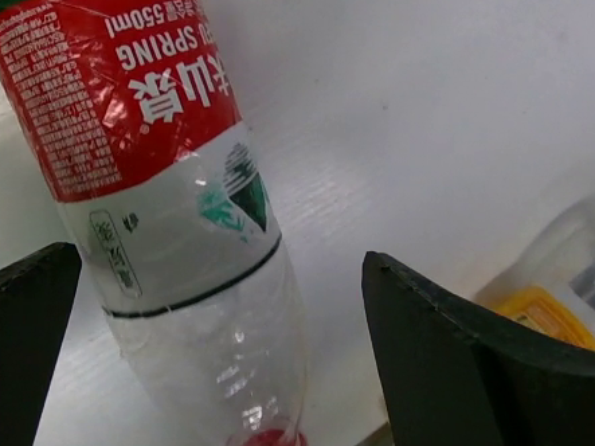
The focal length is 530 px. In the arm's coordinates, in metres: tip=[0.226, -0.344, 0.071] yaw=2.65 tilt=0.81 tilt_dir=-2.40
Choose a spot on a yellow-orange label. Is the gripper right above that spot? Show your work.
Yellow-orange label: pixel (531, 308)
Where the gripper would land: (216, 261)
Offset right in the picture ≈ 0.151 m
Offset up in the picture ≈ -0.038 m
Picture right, in the arm's axes = (cos(yaw), sin(yaw)) = (cos(2.65), sin(2.65)) = (-0.882, 0.472)
Picture up, in the arm's axes = (-sin(yaw), cos(yaw)) = (-0.472, -0.882)
Move = offset right × picture right + offset up × picture up = 0.151 × (-0.882, 0.472) + (-0.038) × (-0.472, -0.882) = (-0.115, 0.105) m
Target = tip + move = (0.226, -0.344) + (-0.115, 0.105) = (0.111, -0.239) m
Length of the move = √((-0.115)² + 0.105²) = 0.156 m
Lined up (within 0.02 m)? 0.156 ≥ 0.02, so no
